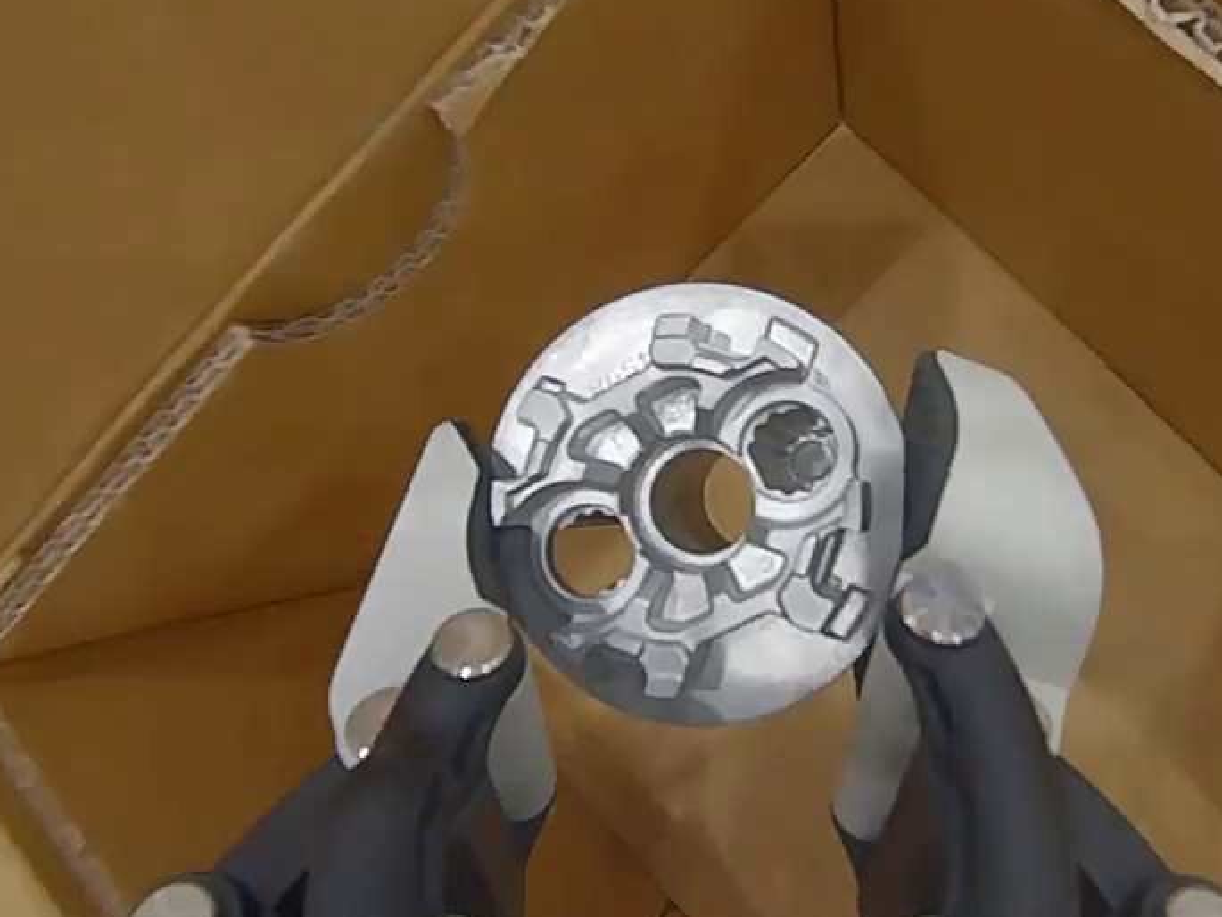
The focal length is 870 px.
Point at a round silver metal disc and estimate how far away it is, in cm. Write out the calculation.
Pixel: (721, 612)
Opposite edges: (698, 284), (698, 721)
Size in pixels = 721 - 284 = 437 px
Physical size ~ 5.5 cm
Depth = focal length * physical size / size in pixels = 870 * 5.5 / 437 = 10.9 cm
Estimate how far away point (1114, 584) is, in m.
0.264
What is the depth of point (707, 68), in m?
0.200
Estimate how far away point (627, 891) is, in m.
0.266
